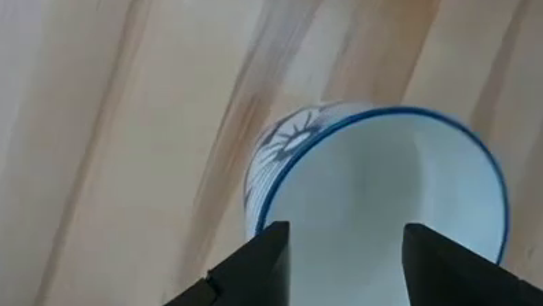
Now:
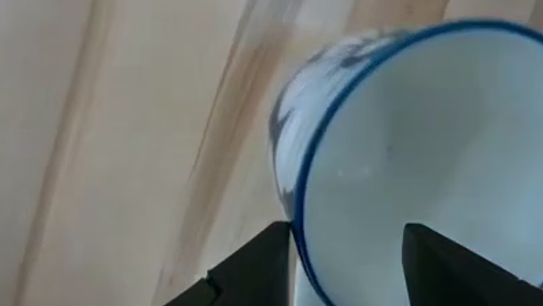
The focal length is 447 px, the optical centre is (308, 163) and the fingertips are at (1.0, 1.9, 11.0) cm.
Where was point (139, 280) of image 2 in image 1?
[144, 296]
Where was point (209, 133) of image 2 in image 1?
[210, 166]
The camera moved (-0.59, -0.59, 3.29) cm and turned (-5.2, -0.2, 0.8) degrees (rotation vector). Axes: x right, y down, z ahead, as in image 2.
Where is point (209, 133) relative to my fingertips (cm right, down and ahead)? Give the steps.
Same point in image 1: (210, 166)
Lens distortion: small
Corrected for the turn = (210, 166) rotated by (5.2, 0.2, -0.8) degrees = (211, 127)
Disparity in y = 127 - 133 = -6 px, too small to triangulate
Estimated depth ≈ 20.2 cm
Right of the camera = (x - centre x) * depth / focal length = (209 - 308) * 20.2 / 447 = -4.5 cm
Down from the camera = (y - centre y) * depth / focal length = (133 - 163) * 20.2 / 447 = -1.4 cm
From the fingertips = (right, down, depth) - fingertips = (-4.5, -1.4, 20.2) - (1.0, 1.9, 11.0) = (-5.5, -3.3, 9.2) cm
Would closing now pinch that exact spot? no
